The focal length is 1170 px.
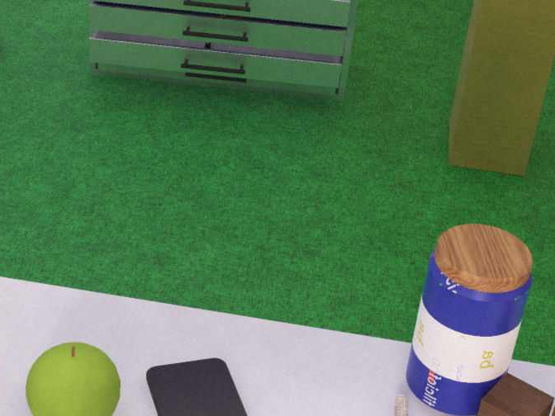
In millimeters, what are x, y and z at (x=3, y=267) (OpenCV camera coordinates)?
(-550, 120, 2337)

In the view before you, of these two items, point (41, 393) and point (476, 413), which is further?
point (476, 413)

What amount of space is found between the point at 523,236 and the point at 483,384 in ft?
5.377

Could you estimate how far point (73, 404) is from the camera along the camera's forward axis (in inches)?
36.46

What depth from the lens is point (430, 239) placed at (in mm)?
2557

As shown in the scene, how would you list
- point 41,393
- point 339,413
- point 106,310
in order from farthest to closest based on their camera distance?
point 106,310 > point 339,413 > point 41,393

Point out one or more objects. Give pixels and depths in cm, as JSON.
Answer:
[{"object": "jar", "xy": [468, 317], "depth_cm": 96.3}]

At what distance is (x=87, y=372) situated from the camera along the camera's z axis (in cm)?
93.4

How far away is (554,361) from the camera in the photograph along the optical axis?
7.411ft

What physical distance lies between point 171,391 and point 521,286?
0.311 meters

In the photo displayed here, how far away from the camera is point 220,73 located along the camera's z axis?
286.8 cm

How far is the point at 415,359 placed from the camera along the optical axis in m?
1.027

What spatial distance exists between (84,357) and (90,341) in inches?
4.87

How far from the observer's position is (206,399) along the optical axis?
39.63 inches

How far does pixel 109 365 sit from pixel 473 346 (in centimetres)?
30.3

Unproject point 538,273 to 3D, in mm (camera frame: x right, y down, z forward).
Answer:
(555, 139, 2490)

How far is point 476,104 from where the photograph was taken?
2718 millimetres

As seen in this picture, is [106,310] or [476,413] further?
[106,310]
